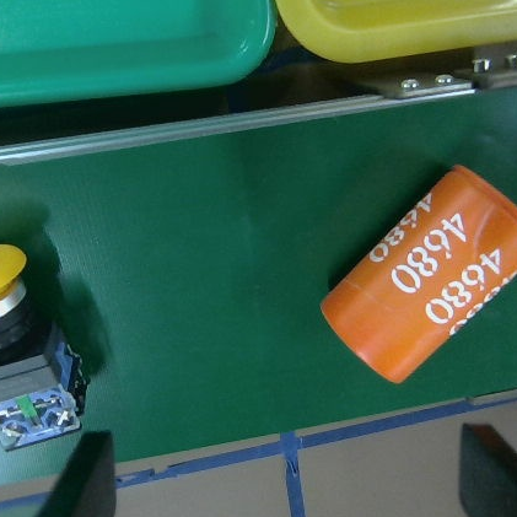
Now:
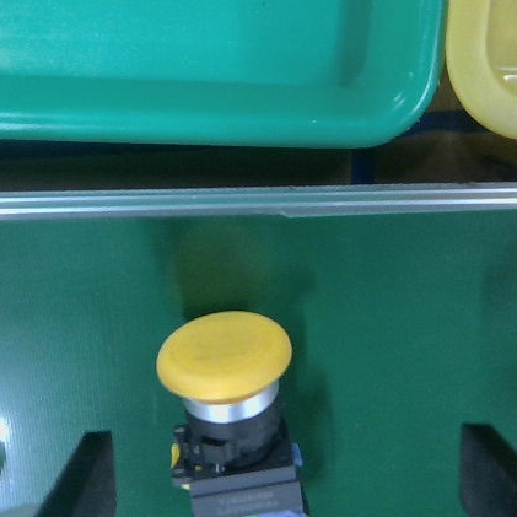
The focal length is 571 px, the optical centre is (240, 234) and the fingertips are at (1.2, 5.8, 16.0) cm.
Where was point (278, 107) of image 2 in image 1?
[149, 60]
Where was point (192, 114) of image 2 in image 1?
[78, 75]
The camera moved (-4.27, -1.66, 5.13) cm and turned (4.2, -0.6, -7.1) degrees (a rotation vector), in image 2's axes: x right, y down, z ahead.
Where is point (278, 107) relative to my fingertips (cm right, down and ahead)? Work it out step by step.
In image 1: (149, 60)
Lens distortion: small
Corrected for the turn = (149, 60) rotated by (-4.2, 0.6, 7.1) degrees = (176, 96)
Disparity in x = 176 - 278 = -102 px
Pixels from centre = 176 - 240 = -64 px
Depth = (focal length * move right - pixels from centre * move ahead) / disparity = (571 * (-4.27) - (-64) * 5.13) / (-102) = (-2438.17 - (-328.32)) / (-102) = -2109.85 / (-102) = 20.7 cm
Right of the camera = (x - centre x) * depth / focal length = (278 - 240) * 20.7 / 571 = 1.4 cm
Down from the camera = (y - centre y) * depth / focal length = (107 - 234) * 20.7 / 571 = -4.6 cm
Offset = (right, down, depth) - fingertips = (1.4, -4.6, 20.7) - (1.2, 5.8, 16.0) = (0.2, -10.4, 4.7) cm
Is that point where the fingertips would close? no
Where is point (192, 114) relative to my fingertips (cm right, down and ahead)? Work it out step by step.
In image 1: (78, 75)
Lens distortion: small
Corrected for the turn = (78, 75) rotated by (-4.2, 0.6, 7.1) degrees = (105, 102)
Disparity in x = 105 - 192 = -87 px
Pixels from centre = 105 - 240 = -135 px
Depth = (focal length * move right - pixels from centre * move ahead) / disparity = (571 * (-4.27) - (-135) * 5.13) / (-87) = (-2438.17 - (-692.55)) / (-87) = -1745.62 / (-87) = 20.1 cm
Right of the camera = (x - centre x) * depth / focal length = (192 - 240) * 20.1 / 571 = -1.7 cm
Down from the camera = (y - centre y) * depth / focal length = (114 - 234) * 20.1 / 571 = -4.2 cm
Offset = (right, down, depth) - fingertips = (-1.7, -4.2, 20.1) - (1.2, 5.8, 16.0) = (-2.9, -10.0, 4.1) cm
Is that point where the fingertips would close? no
